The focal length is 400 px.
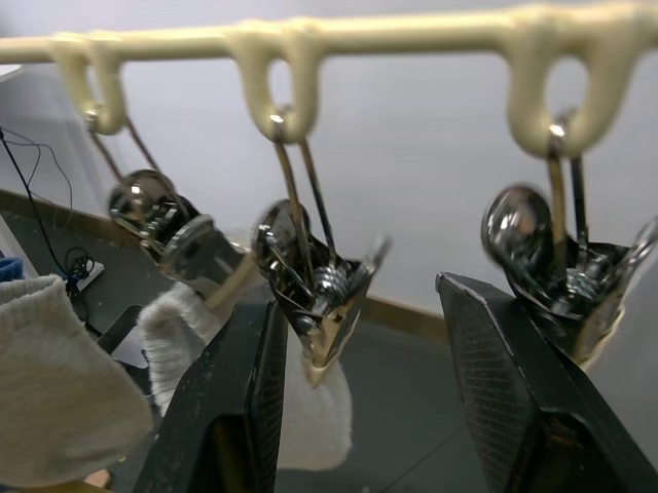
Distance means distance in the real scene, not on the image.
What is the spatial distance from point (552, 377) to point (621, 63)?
2.37 inches

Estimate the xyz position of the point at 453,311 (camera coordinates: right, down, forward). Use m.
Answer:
(0.028, 0.015, 0.092)

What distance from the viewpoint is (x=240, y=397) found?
0.06 meters

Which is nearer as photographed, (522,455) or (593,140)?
(522,455)

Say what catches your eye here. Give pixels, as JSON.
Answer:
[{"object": "bare clip", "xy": [314, 289]}]

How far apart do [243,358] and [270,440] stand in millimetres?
16

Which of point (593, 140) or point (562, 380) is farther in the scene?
point (593, 140)

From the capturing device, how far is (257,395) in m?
0.07

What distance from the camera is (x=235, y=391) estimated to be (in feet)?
0.21

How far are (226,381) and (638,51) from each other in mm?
96

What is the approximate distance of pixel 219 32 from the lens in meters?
0.09

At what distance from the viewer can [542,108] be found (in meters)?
0.08

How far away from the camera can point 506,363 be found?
0.07m

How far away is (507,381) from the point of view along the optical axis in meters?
0.07

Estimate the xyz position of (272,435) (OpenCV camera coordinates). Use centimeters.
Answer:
(-1.1, 3.5, 7.3)

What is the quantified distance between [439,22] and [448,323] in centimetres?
6.6

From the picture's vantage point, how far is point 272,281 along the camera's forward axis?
0.09 metres
